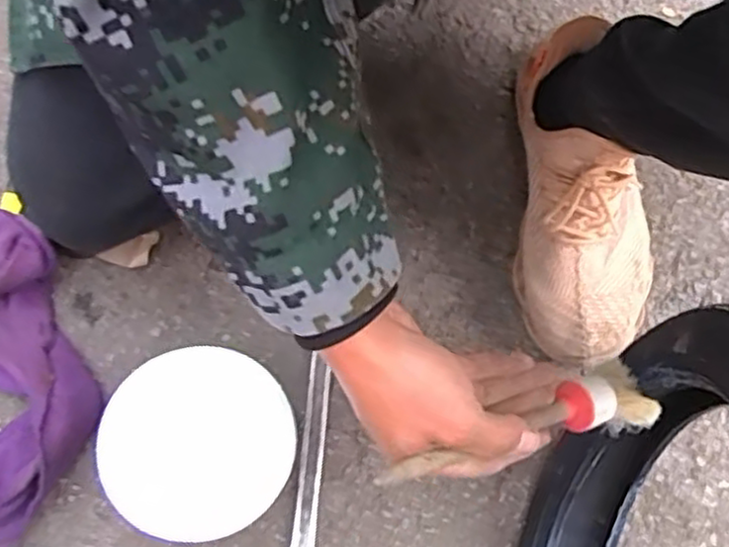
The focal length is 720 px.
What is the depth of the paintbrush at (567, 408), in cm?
44.6
